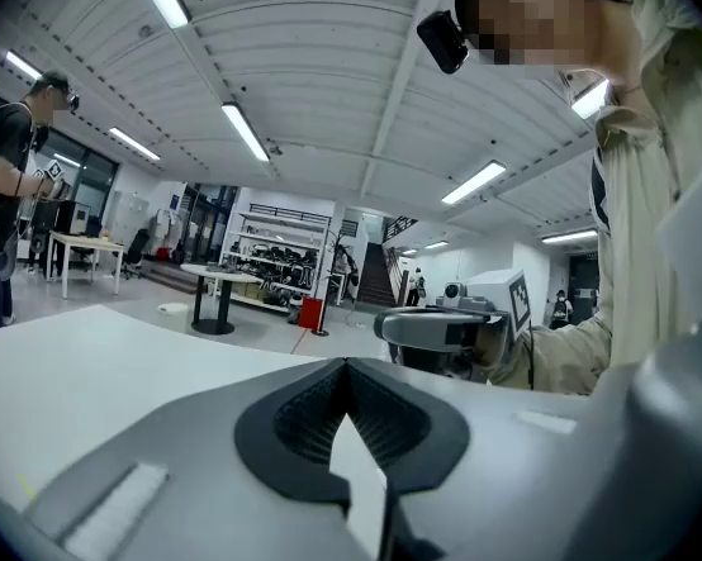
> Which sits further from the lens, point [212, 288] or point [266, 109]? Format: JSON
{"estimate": "point [212, 288]"}
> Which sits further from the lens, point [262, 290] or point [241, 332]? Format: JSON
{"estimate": "point [262, 290]"}
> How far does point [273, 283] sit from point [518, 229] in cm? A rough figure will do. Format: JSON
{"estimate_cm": 540}
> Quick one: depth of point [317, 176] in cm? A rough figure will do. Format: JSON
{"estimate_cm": 360}
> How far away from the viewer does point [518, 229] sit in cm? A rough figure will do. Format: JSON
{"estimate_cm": 342}
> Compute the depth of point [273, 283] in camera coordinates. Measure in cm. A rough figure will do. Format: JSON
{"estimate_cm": 346}
